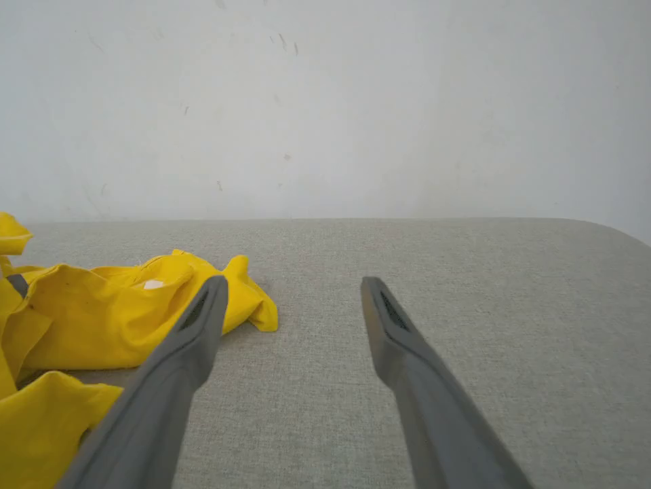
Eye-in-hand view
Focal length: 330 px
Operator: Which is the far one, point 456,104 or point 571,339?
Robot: point 456,104
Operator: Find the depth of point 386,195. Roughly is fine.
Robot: about 58 centimeters
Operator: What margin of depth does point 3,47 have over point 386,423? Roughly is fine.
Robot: about 27 centimeters
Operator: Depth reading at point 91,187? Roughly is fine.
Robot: about 59 centimeters
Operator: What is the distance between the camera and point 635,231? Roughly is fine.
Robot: about 60 centimeters
